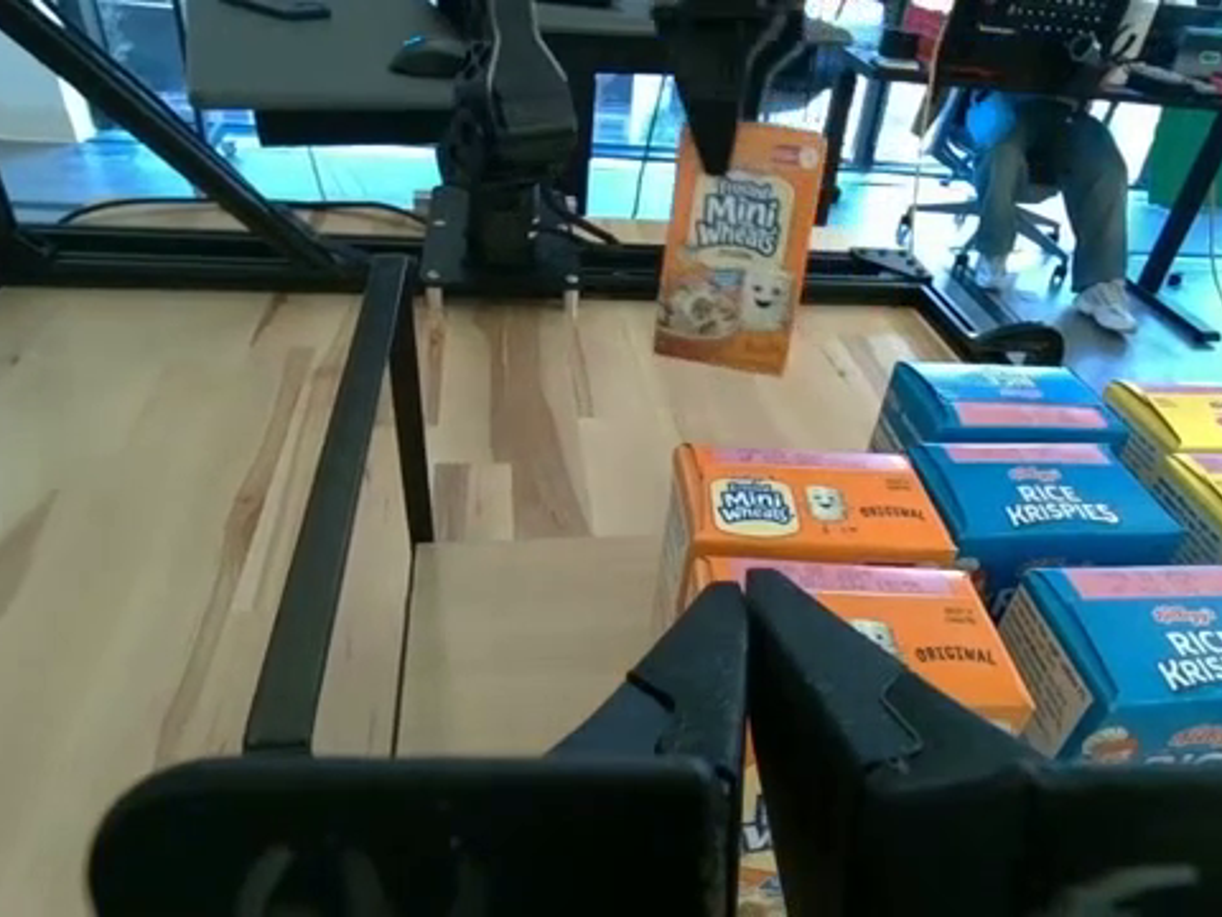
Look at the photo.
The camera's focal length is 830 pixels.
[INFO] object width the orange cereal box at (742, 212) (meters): 0.075
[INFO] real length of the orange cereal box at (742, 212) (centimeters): 12.7
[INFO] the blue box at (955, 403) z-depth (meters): 0.276
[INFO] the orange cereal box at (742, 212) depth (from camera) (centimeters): 43.7
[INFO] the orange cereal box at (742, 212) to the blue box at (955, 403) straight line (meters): 0.204
